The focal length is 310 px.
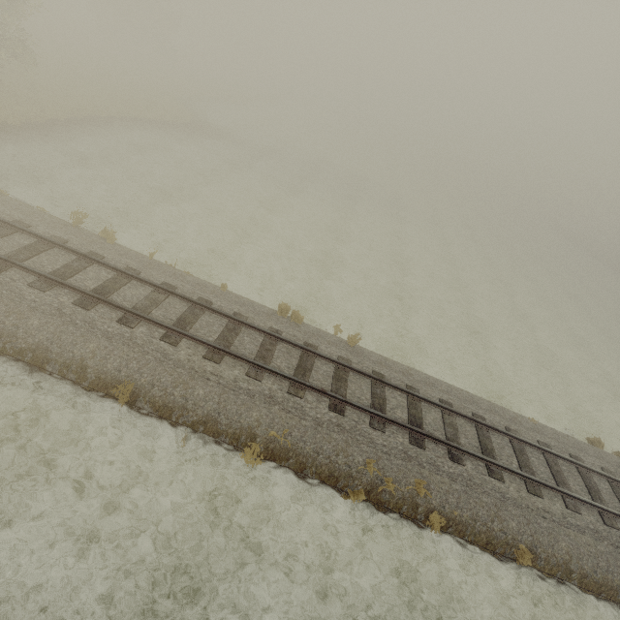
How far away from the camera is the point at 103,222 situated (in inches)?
579

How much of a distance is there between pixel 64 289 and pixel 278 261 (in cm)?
1037

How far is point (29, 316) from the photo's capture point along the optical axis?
8766 millimetres

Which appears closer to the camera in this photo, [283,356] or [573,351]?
[283,356]

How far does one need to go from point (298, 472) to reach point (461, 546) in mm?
5235

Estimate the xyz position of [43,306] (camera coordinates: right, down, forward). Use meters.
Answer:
(-7.80, -0.10, 9.05)

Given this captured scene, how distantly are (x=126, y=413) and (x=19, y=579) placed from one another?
3505 millimetres

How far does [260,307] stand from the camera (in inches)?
498

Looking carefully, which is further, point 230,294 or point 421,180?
point 421,180

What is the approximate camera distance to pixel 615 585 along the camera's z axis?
30.0 ft

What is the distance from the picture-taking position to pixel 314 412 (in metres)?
9.53

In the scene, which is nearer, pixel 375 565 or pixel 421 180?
pixel 375 565

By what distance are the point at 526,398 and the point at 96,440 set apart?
62.0 ft

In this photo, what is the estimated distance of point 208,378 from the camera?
9242 millimetres

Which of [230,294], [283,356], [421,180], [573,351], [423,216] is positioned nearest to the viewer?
[283,356]

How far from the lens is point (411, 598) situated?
7.91 meters

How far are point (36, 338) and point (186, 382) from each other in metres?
4.19

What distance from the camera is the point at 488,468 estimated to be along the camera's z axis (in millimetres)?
10172

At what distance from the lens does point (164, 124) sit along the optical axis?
89.9 feet

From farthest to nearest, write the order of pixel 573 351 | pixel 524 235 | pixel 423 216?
pixel 524 235, pixel 423 216, pixel 573 351

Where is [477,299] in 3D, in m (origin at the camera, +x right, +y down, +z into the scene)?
(12.90, -0.79, 23.94)
